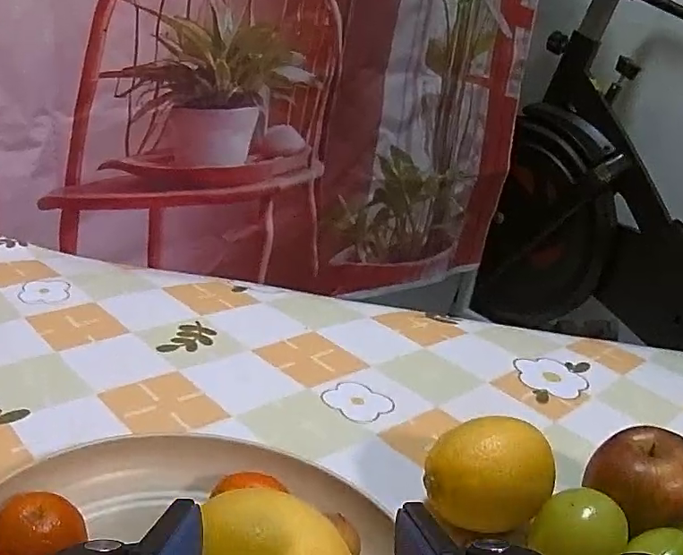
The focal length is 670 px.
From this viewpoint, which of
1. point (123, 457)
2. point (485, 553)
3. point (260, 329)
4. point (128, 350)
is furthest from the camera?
point (260, 329)

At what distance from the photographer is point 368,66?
1.02m

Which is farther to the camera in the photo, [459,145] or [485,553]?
[459,145]

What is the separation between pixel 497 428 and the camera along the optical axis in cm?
29.1

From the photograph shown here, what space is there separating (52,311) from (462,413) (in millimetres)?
279

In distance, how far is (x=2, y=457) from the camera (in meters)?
0.29

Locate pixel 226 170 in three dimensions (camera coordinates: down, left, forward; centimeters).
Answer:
(-14.9, 15.7, 90.9)

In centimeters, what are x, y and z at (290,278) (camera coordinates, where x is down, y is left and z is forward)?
(0.2, 8.1, 107.2)

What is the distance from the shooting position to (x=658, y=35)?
1.41m

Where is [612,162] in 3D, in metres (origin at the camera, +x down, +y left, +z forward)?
(-0.242, -0.548, 1.269)

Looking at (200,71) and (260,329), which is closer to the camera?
(260,329)

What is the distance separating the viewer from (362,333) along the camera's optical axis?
1.541 feet

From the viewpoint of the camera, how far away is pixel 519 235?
1.45 metres

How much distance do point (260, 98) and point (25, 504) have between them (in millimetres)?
760

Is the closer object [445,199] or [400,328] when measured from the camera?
[400,328]

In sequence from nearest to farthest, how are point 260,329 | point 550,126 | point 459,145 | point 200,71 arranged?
point 260,329
point 200,71
point 459,145
point 550,126

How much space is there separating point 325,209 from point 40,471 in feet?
2.78

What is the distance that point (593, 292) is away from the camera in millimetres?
1400

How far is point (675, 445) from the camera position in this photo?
287mm

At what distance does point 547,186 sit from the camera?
4.514 ft

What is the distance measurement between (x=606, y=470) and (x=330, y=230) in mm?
842

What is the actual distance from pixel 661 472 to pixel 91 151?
0.71m

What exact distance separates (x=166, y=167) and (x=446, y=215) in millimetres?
614
